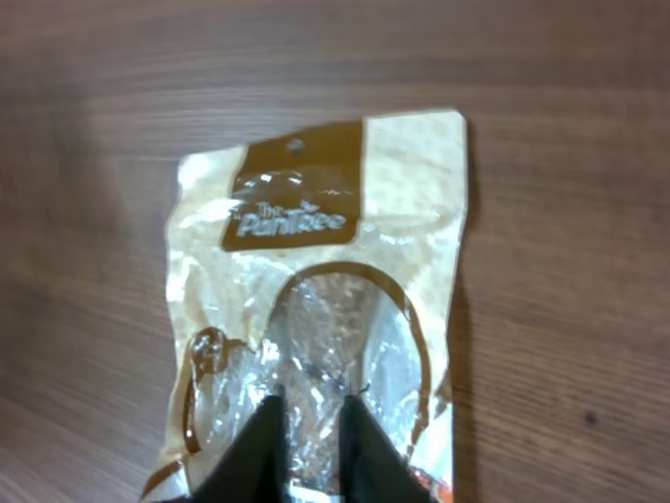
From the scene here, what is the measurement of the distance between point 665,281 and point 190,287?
212 mm

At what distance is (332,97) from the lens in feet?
0.774

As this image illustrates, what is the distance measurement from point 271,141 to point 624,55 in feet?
0.536

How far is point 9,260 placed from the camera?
0.335 meters

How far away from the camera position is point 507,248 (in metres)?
0.193

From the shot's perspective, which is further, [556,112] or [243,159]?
[243,159]

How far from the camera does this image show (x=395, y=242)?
20.6cm

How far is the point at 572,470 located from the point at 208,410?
16.4 centimetres

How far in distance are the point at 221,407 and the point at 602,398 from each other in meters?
0.168

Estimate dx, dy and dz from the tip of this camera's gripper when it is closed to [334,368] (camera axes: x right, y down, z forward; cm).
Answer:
(0.4, 1.8, 11.2)

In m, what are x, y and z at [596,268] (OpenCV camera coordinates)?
(0.101, 0.007, 0.180)

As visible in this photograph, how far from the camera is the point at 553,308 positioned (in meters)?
0.184

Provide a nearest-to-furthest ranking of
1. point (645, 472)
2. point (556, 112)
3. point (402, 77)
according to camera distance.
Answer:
point (645, 472)
point (556, 112)
point (402, 77)

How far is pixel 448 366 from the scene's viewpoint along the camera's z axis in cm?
19.6

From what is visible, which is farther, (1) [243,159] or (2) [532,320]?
(1) [243,159]

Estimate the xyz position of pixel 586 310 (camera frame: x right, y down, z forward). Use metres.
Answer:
(0.097, 0.023, 0.179)

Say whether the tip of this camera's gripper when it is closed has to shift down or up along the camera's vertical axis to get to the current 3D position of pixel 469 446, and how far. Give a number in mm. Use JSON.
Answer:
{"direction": "down", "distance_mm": 46}

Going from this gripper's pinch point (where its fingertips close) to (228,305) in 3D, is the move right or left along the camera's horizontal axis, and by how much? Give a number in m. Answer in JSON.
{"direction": "left", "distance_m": 0.050}

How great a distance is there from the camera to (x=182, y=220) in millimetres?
257

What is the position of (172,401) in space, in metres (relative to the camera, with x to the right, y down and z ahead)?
(-0.087, 0.080, 0.238)

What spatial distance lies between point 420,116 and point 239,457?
0.184 metres

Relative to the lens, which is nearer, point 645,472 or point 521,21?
point 645,472

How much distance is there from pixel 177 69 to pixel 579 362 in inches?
10.78

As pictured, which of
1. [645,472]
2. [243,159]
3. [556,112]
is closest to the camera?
[645,472]

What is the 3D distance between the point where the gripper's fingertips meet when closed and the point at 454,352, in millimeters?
117

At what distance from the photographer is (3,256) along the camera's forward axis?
0.339 metres

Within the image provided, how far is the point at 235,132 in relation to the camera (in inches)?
10.22
